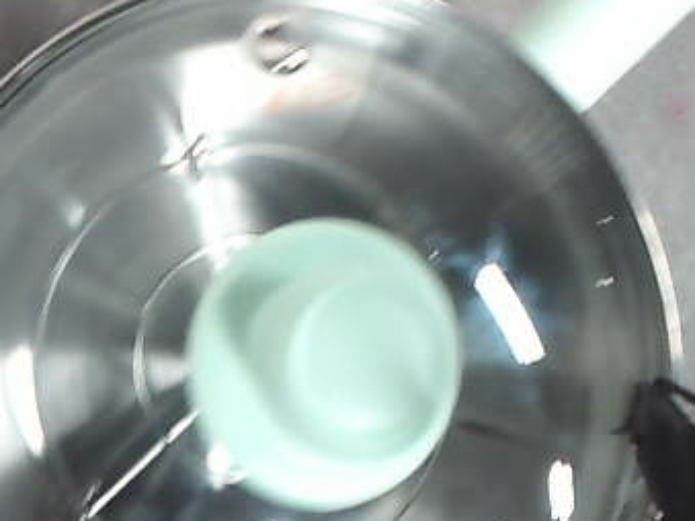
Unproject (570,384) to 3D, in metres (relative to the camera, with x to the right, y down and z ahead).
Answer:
(0.050, 0.028, 0.216)

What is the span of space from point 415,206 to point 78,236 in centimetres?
7.9

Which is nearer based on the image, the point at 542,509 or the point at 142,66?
the point at 142,66

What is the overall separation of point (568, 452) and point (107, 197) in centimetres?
11.8

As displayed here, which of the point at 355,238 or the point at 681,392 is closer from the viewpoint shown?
the point at 681,392

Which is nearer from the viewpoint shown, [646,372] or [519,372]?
[646,372]

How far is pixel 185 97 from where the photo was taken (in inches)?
7.80

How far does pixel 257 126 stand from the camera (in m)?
0.210

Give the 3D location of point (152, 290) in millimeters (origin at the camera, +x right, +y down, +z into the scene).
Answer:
(-49, 7, 232)

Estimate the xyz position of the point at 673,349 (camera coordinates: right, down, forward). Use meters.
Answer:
(0.067, 0.018, 0.200)

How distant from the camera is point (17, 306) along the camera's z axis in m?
0.196

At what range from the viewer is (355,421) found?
146 millimetres

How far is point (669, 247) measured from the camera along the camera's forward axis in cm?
37.4

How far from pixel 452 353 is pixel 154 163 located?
93 millimetres

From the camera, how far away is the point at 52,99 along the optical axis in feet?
0.590

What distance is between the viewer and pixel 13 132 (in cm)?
17.7

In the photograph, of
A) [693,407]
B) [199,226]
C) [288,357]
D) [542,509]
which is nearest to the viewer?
[693,407]

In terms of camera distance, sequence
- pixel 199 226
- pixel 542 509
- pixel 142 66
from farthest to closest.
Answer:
pixel 199 226, pixel 542 509, pixel 142 66

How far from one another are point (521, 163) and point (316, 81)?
1.94 inches

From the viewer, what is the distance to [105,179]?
0.207 metres

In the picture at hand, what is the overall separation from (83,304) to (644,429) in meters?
0.138

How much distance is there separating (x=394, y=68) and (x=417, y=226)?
0.140ft

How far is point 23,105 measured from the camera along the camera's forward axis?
0.176 metres
